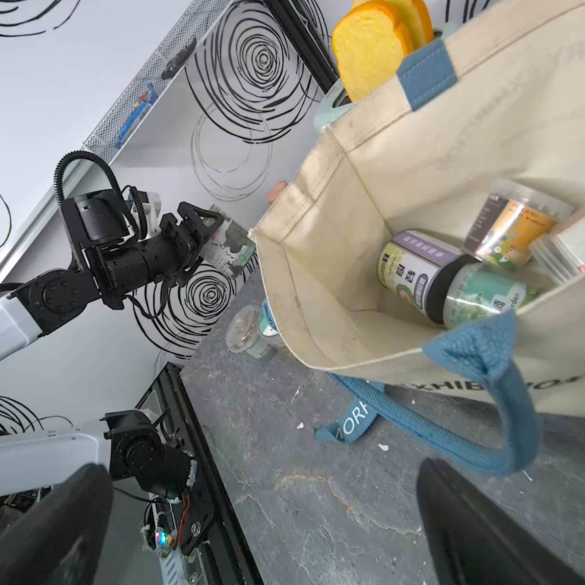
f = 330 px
tool tip to the blue strap at pixel <425, 73>, distance please
[A] 30.7 centimetres [B] 9.0 centimetres [C] 13.6 centimetres [D] 20.4 centimetres
Answer: [A] 30.7 centimetres
